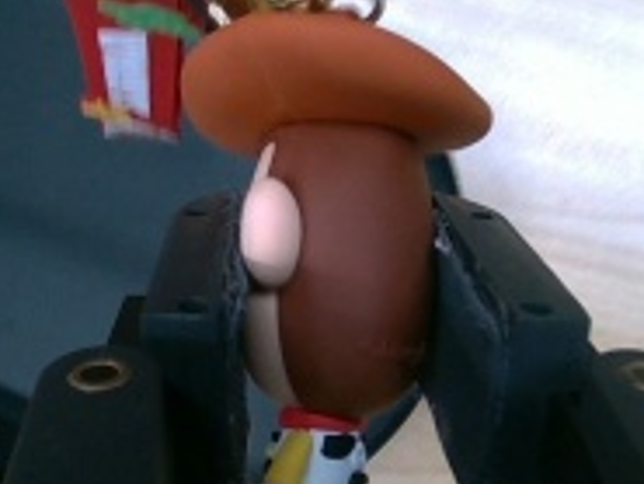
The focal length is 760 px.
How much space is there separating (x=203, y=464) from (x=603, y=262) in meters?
0.173

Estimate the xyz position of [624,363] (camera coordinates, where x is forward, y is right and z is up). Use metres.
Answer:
(0.076, 0.029, -0.012)

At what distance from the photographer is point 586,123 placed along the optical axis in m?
0.229

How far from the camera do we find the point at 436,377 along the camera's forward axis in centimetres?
9.3

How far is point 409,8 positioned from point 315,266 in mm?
173

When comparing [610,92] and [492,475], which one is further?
[610,92]

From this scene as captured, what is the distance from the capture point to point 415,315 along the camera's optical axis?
0.301ft

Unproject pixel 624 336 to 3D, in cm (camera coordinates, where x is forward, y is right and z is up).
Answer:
(22.1, 8.5, -2.7)

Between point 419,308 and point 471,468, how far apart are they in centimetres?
2.0

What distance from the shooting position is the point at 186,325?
0.244ft

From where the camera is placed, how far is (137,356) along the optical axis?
0.074 metres

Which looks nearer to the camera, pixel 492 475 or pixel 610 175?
pixel 492 475

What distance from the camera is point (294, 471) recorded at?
0.299 feet

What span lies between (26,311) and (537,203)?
0.166m

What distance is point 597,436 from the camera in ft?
0.227

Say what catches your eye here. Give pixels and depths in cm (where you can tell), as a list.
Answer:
- cowboy figure keychain [339, 283]: 8.8 cm
- red strap [120, 5]

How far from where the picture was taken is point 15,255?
24.8 centimetres

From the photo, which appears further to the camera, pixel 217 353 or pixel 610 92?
pixel 610 92
